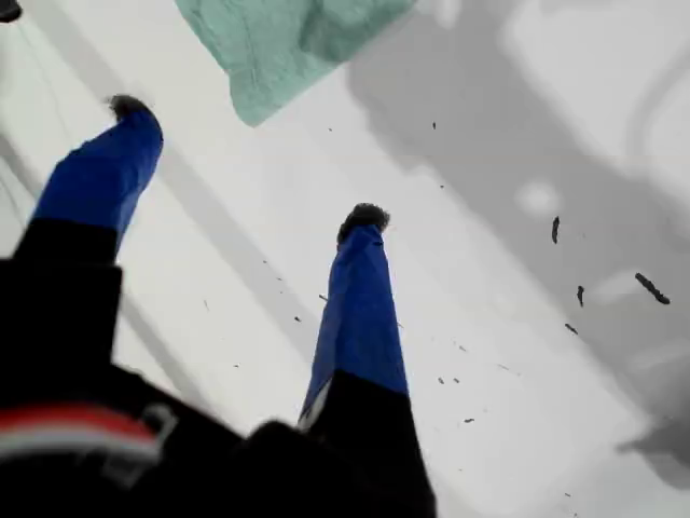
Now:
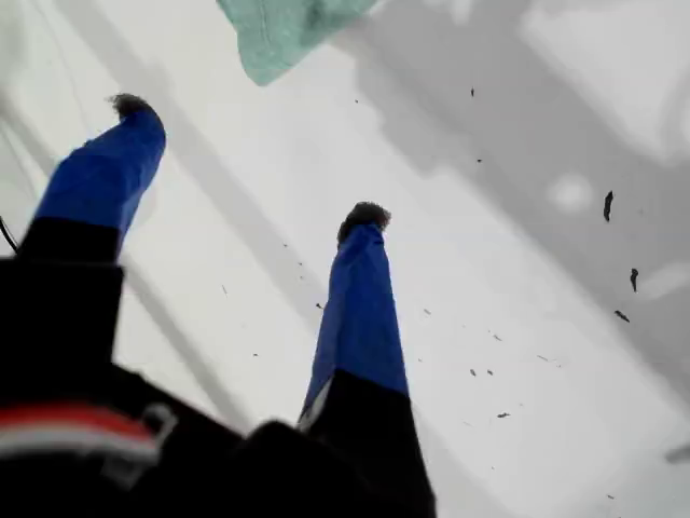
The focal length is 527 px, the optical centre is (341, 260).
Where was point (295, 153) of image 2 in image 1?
[274, 176]
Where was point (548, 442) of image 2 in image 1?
[511, 445]
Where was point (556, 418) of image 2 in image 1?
[518, 422]
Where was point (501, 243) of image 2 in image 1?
[464, 261]
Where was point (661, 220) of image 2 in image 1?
[602, 243]
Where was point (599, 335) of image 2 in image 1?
[553, 345]
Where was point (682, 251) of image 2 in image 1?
[622, 271]
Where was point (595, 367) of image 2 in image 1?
[550, 375]
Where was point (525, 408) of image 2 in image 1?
[490, 413]
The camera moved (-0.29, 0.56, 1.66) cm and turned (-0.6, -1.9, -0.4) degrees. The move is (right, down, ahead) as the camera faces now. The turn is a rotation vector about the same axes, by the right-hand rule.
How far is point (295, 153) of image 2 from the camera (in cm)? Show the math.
In image 1: (274, 176)
Lens distortion: small
Without the rotation = (274, 176) rotated by (0.6, 1.9, 0.4) degrees = (292, 170)
Disparity in y = 170 - 153 = 17 px
Pixels from centre = 170 - 260 = -90 px
Depth = (focal length × move down - pixels from centre × move ahead) / disparity = (527 × 0.56 - (-90) × 1.66) / 17 = (295.12 - (-149.4)) / 17 = 444.52 / 17 = 26.1 cm
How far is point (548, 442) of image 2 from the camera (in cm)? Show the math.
In image 1: (511, 445)
Lens distortion: small
Without the rotation = (511, 445) rotated by (0.6, 1.9, 0.4) degrees = (529, 442)
Disparity in x = 529 - 548 = -19 px
Pixels from centre = 529 - 341 = 188 px
Depth = (focal length × move right - pixels from centre × move ahead) / disparity = (527 × (-0.29) - 188 × 1.66) / (-19) = (-152.83 - 312.08) / (-19) = -464.91 / (-19) = 24.5 cm
